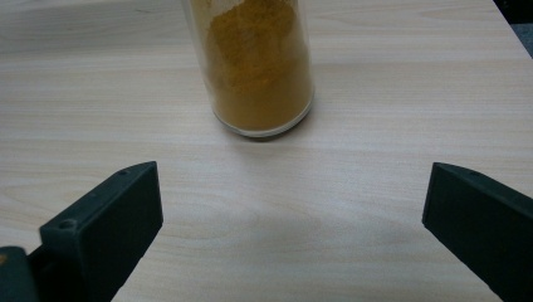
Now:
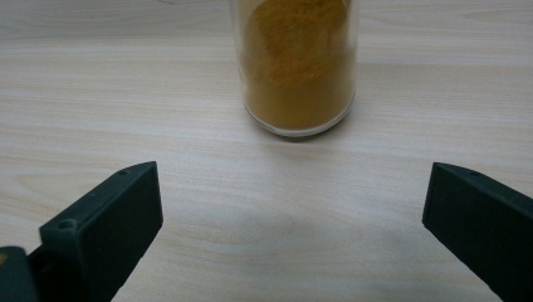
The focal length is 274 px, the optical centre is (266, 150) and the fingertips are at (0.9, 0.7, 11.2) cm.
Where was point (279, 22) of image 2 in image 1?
[237, 32]
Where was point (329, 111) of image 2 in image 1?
[289, 111]
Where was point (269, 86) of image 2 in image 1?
[229, 92]
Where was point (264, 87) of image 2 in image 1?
[225, 93]
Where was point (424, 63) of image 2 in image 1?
[382, 61]
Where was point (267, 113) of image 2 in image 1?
[231, 117]
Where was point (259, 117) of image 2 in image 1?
[226, 121]
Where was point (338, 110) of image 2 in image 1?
[298, 110]
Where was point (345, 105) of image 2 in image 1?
[304, 105]
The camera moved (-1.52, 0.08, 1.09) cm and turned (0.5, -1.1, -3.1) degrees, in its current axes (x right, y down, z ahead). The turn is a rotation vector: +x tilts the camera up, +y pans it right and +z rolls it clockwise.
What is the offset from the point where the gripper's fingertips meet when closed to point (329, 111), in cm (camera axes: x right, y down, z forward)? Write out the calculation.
Same point in image 1: (289, 111)
Lens distortion: small
With the camera's turn undone = (289, 111) rotated by (-0.5, 1.1, 3.1) degrees = (296, 115)
Parallax in x = 296 − 329 = -33 px
Pixels from centre = 296 − 266 = 30 px
Depth = (focal length × move right − pixels from centre × move ahead) / parallax = (274 × (-1.52) − 30 × 1.09) / (-33) = (-416.48 − 32.7) / (-33) = -449.18 / (-33) = 13.6 cm
Right of the camera = (x − centre x) × depth / focal length = (329 − 266) × 13.6 / 274 = 3.1 cm
Down from the camera = (y − centre y) × depth / focal length = (111 − 150) × 13.6 / 274 = -1.9 cm
Offset = (right, down, depth) − fingertips = (3.1, -1.9, 13.6) − (0.9, 0.7, 11.2) = (2.2, -2.6, 2.4) cm
Between the fingers? no
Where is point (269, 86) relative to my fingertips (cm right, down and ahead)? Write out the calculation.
Same point in image 1: (229, 92)
Lens distortion: small
With the camera's turn undone = (229, 92) rotated by (-0.5, 1.1, 3.1) degrees = (238, 93)
Parallax in x = 238 − 269 = -31 px
Pixels from centre = 238 − 266 = -28 px
Depth = (focal length × move right − pixels from centre × move ahead) / parallax = (274 × (-1.52) − (-28) × 1.09) / (-31) = (-416.48 − (-30.52)) / (-31) = -385.96 / (-31) = 12.5 cm
Right of the camera = (x − centre x) × depth / focal length = (269 − 266) × 12.5 / 274 = 0.1 cm
Down from the camera = (y − centre y) × depth / focal length = (86 − 150) × 12.5 / 274 = -2.9 cm
Offset = (right, down, depth) − fingertips = (0.1, -2.9, 12.5) − (0.9, 0.7, 11.2) = (-0.8, -3.6, 1.3) cm
Between the fingers? no
